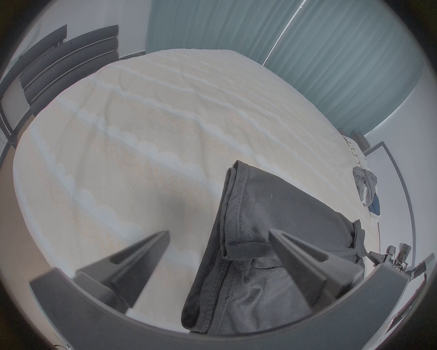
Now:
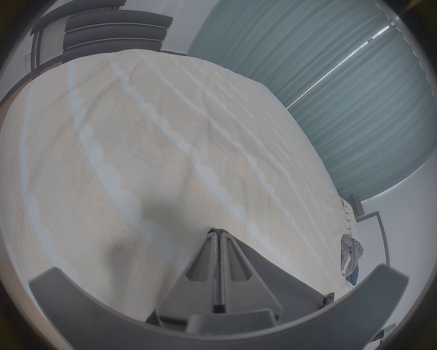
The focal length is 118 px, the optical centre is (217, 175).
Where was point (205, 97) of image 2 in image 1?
[187, 79]
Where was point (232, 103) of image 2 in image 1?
[210, 76]
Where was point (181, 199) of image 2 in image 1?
[202, 147]
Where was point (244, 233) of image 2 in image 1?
[255, 163]
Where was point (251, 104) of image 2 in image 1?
[227, 71]
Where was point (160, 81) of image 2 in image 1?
[146, 80]
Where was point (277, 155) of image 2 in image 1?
[264, 105]
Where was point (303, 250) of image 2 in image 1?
[313, 175]
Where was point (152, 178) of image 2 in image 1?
[177, 140]
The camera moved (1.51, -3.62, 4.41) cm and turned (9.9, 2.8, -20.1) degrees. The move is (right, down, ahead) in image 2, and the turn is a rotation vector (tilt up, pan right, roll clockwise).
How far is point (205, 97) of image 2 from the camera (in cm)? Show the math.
In image 1: (187, 79)
Lens distortion: too large to triangulate
Depth ≈ 20.5 cm
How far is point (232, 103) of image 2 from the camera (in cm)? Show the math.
In image 1: (210, 76)
Lens distortion: too large to triangulate
Depth ≈ 25.7 cm
